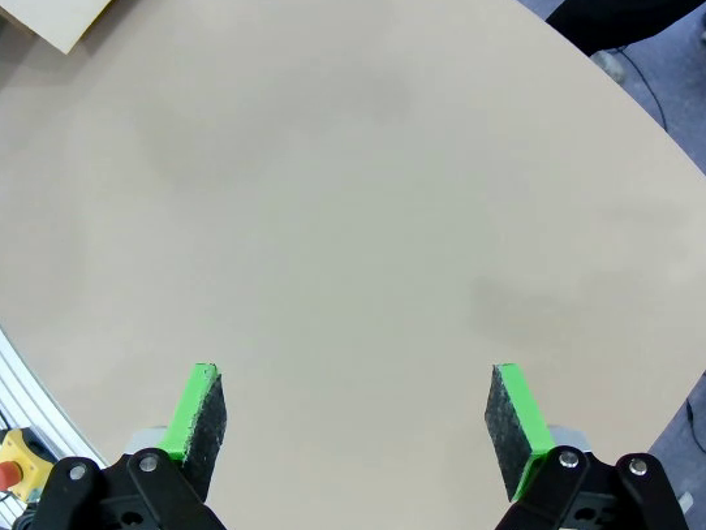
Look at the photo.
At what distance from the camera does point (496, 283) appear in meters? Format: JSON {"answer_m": 0.376}
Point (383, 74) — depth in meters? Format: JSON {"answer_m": 0.393}
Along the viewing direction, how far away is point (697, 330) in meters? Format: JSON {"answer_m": 0.361}
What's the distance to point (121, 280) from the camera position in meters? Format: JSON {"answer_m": 0.397}
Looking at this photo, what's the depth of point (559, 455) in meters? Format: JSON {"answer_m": 0.094}
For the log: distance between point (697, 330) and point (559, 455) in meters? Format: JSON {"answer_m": 0.388}
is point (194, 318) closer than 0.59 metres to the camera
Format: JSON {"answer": true}
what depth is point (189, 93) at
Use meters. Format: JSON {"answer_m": 0.398}
